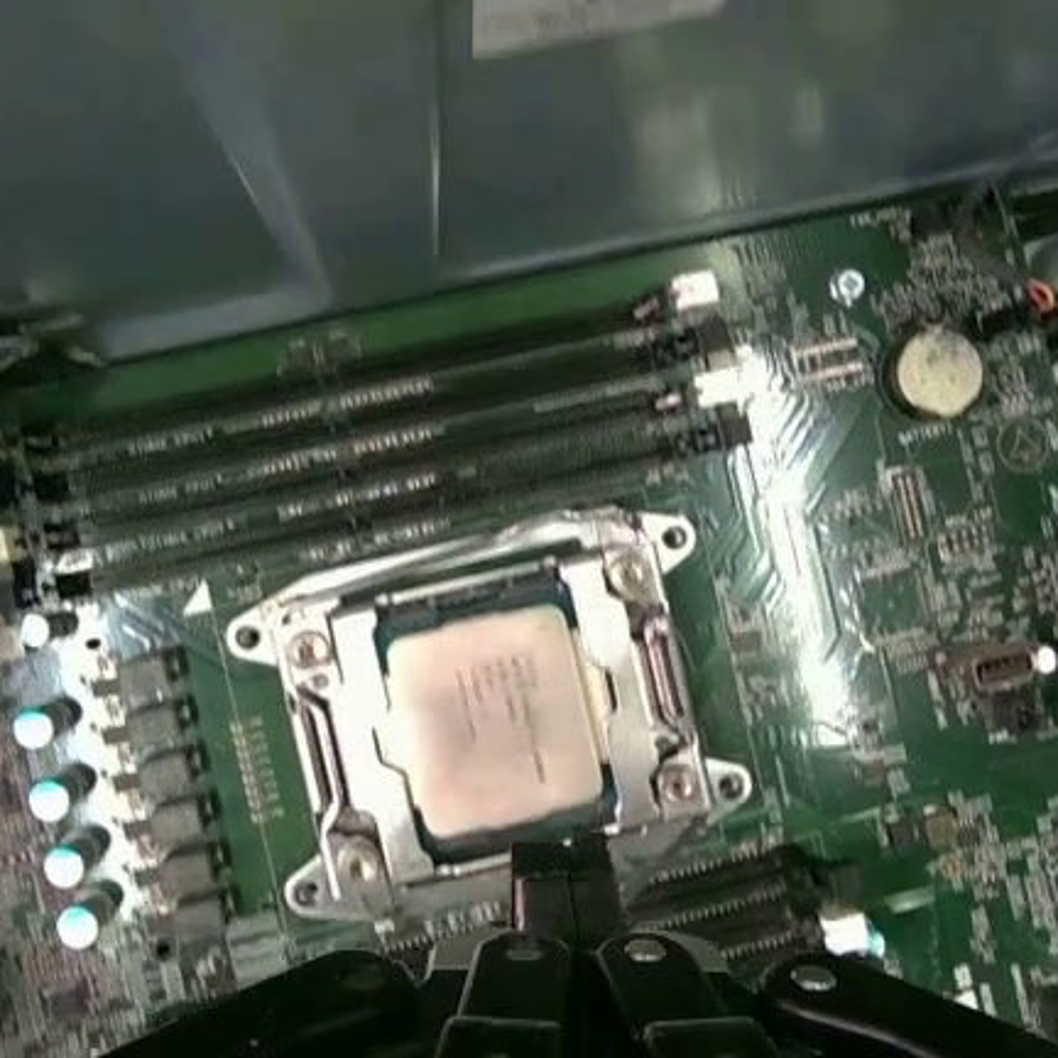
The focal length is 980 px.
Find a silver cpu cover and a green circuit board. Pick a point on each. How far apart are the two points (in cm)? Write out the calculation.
Silver cpu cover: at (488, 691), depth ≈ 20.2 cm
Green circuit board: at (880, 544), depth ≈ 21.8 cm
Offset in the image plane ≈ 9.3 cm
Depth offset = 21.8 - 20.2 = 1.6 cm
Straight-line distance = sqrt(offset in the image plane^2 + depth offset^2) = sqrt(9.3^2 + 1.6^2) = 9.4 cm
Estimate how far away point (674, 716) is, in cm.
20.7
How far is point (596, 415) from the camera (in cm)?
21.1
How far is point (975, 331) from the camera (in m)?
0.221
